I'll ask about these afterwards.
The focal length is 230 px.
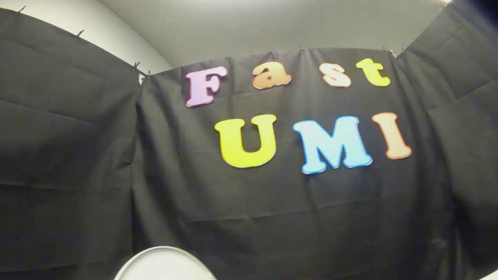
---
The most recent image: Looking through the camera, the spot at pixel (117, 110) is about 1.084 m away.
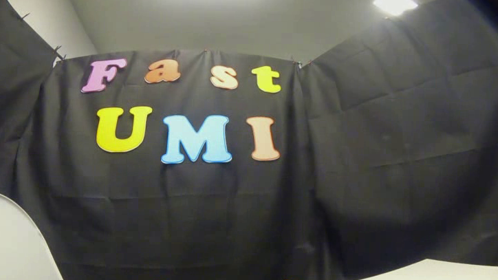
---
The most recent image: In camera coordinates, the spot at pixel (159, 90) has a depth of 1.176 m.
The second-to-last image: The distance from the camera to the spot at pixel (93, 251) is 0.598 m.
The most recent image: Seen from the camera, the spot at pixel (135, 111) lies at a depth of 1.069 m.
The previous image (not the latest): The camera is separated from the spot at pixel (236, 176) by 0.992 m.
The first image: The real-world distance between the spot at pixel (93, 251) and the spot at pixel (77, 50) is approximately 1.151 m.
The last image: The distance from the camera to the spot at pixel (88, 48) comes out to 1.767 m.
